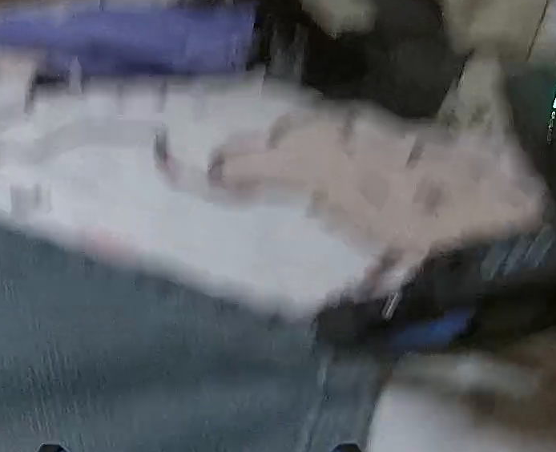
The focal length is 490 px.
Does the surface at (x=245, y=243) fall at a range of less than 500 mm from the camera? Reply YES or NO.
YES
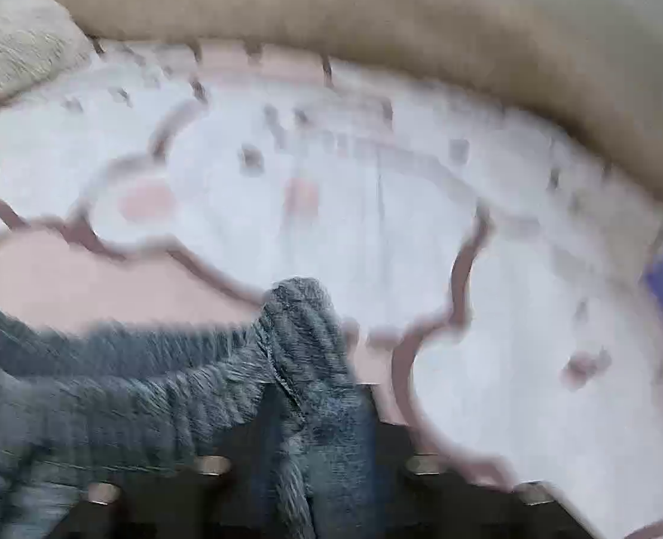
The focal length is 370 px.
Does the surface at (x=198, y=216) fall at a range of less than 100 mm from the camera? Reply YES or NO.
NO
